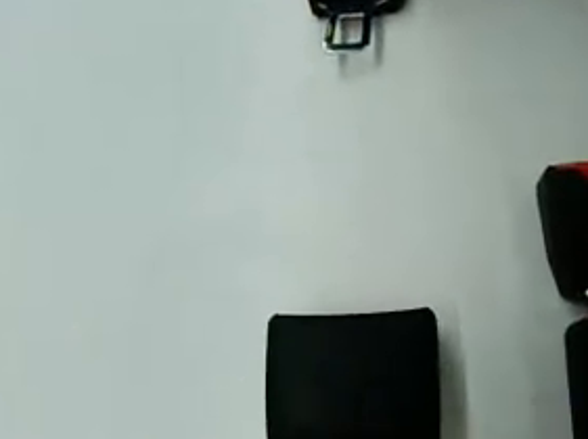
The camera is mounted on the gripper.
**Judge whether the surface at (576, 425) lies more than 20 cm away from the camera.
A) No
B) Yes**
A

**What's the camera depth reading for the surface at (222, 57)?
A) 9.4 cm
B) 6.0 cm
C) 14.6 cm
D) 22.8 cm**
D

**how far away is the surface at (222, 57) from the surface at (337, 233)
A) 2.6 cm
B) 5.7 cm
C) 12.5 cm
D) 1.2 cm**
C

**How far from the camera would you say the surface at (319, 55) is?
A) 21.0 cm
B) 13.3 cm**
A

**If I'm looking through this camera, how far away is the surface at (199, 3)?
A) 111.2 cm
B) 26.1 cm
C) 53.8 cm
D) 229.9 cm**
B

